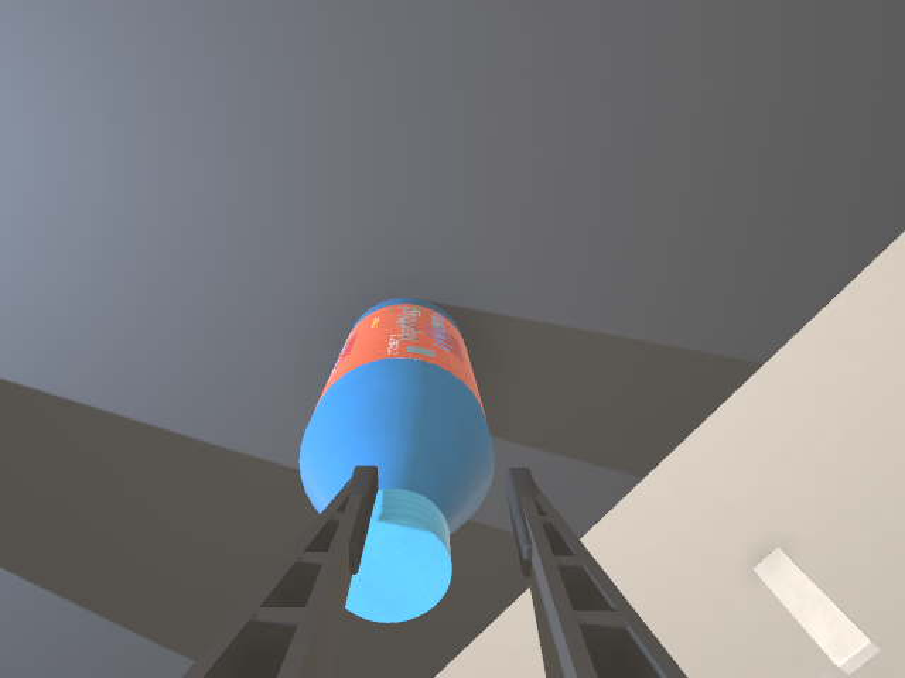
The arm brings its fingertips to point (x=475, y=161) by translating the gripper 2 centimetres to the right, 9 centimetres up and 15 centimetres forward.
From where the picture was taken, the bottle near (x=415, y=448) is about 15 centimetres away.
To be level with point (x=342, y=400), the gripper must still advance 4 centimetres.
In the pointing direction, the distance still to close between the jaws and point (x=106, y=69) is 14 centimetres.
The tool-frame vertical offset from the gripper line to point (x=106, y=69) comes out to 12 centimetres up.
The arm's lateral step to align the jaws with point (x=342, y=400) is 3 centimetres to the left.
